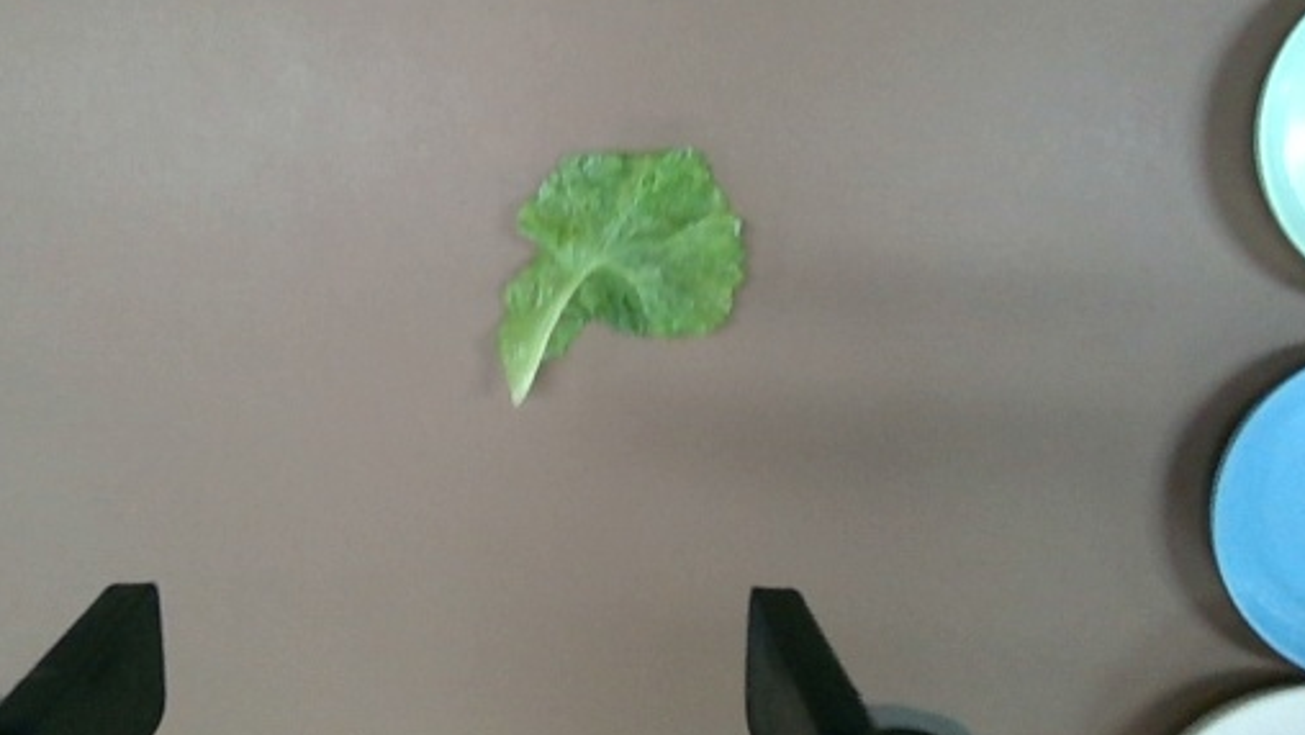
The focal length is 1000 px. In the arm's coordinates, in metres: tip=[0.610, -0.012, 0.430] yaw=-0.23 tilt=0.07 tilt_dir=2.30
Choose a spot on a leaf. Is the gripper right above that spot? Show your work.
Leaf: at (638, 232)
Where the gripper would land: (543, 341)
Error right in the image: about 0.055 m
Error up in the image: about 0.063 m
Image right, in the arm's axes = (cos(yaw), sin(yaw)) = (cos(-0.23), sin(-0.23)) = (0.974, -0.228)
Image up, in the arm's axes = (-sin(yaw), cos(yaw)) = (0.228, 0.974)
Move = error right * image right + error up * image up = 0.055 * (0.974, -0.228) + 0.063 * (0.228, 0.974) = (0.068, 0.049) m
New position = tip + move = (0.610, -0.012) + (0.068, 0.049) = (0.678, 0.037) m
Length of the move = sqrt(0.068^2 + 0.049^2) = 0.084 m
Lined up (within 0.02 m)? 0.084 >= 0.02, so no
